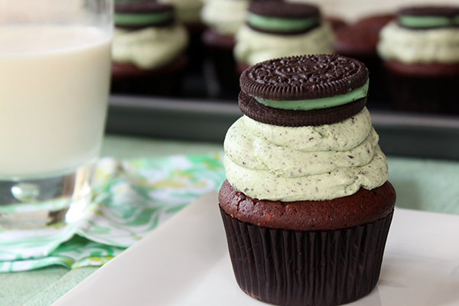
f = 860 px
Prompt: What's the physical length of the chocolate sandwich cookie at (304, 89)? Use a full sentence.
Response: The length of the chocolate sandwich cookie at (304, 89) is about 4.5 centimetres.

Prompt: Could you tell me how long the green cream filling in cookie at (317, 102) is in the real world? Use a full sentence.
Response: The span of the green cream filling in cookie at (317, 102) along its longest direction is 3.9 centimetres.

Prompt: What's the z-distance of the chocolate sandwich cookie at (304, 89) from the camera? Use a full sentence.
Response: In camera coordinates, the chocolate sandwich cookie at (304, 89) has a depth of 29.2 centimetres.

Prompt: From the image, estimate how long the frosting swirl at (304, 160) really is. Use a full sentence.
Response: The maximum extent of the frosting swirl at (304, 160) is roughly 5.7 centimetres.

